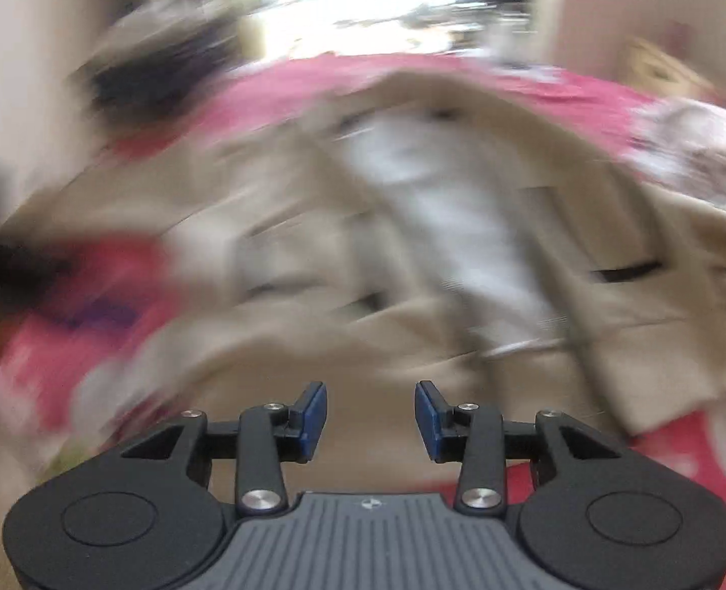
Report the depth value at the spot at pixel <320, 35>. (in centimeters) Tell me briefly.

About 213.2 cm.

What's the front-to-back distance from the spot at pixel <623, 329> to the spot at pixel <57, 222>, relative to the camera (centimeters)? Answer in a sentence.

It's 14.7 cm deeper.

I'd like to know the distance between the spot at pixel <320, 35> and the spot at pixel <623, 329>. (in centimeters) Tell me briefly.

Roughly 267.3 cm in a straight line.

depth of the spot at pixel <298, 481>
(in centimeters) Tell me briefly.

20.9 cm or so.

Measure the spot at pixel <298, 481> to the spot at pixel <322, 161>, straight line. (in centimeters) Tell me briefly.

roughly 33.2 cm

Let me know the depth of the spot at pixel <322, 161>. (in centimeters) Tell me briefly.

Maybe 40.6 cm.

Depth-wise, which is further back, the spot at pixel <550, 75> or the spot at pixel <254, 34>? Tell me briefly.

the spot at pixel <254, 34>

